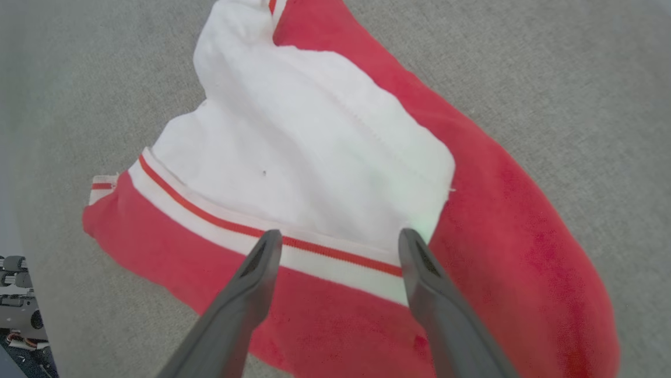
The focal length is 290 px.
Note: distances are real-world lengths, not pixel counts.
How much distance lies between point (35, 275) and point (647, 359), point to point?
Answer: 355 mm
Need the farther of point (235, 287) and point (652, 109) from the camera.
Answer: point (652, 109)
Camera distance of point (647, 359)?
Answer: 115 mm
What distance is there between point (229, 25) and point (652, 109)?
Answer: 232 mm
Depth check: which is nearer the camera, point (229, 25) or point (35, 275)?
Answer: point (229, 25)
